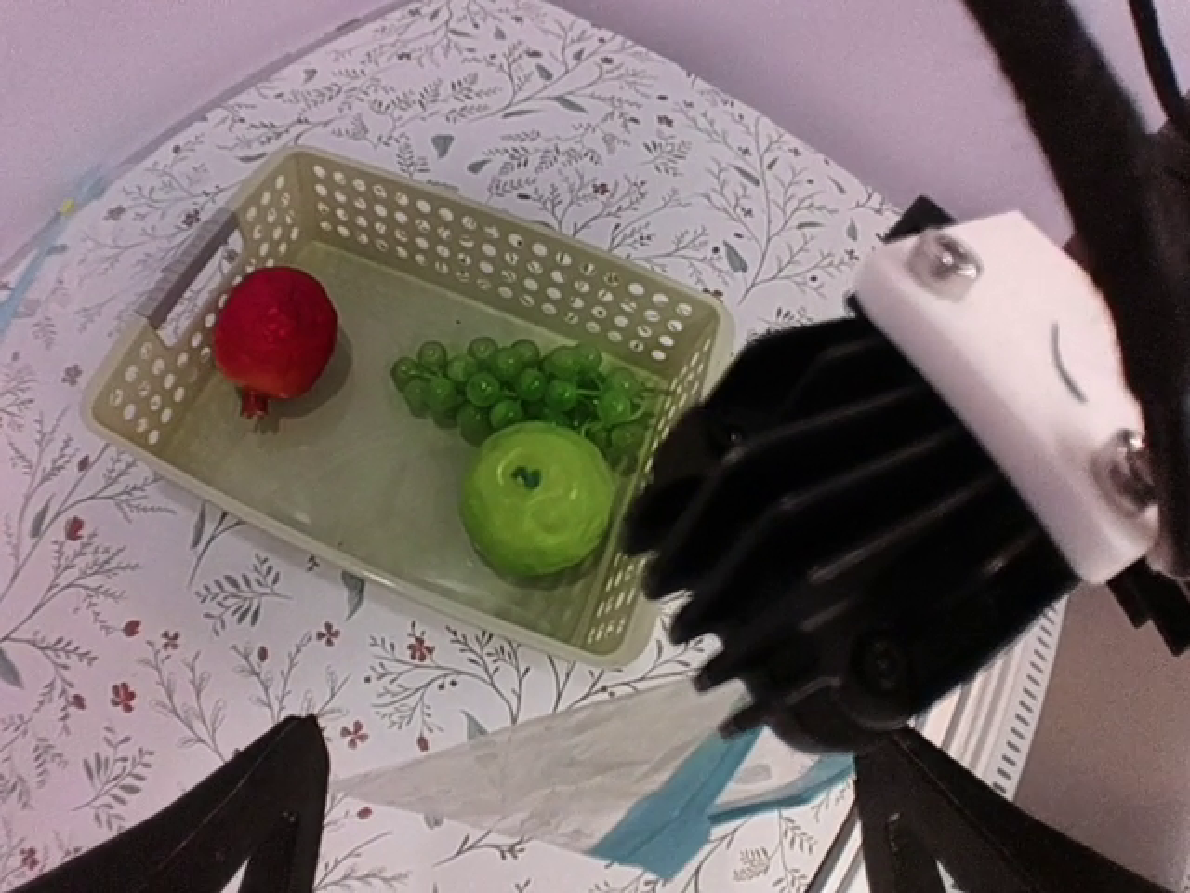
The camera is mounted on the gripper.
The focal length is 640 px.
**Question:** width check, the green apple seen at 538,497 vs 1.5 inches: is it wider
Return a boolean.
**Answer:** True

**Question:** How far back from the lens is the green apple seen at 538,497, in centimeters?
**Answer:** 28.6 centimeters.

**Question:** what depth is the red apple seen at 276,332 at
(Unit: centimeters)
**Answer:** 30.1 centimeters.

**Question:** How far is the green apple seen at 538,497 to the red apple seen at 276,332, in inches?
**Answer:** 6.4 inches.

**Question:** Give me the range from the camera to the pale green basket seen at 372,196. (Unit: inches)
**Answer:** 13.7 inches.

